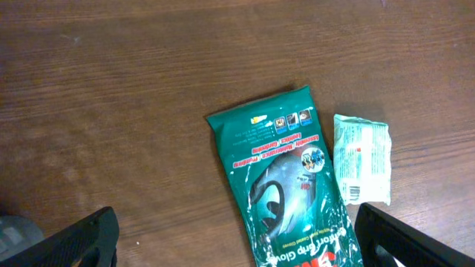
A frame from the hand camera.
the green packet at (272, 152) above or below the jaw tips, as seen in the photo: above
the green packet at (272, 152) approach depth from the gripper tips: 18.9 cm
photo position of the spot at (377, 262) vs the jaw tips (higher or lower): lower
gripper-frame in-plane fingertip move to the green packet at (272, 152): 4.3 cm right; 8.1 cm down
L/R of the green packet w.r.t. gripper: right
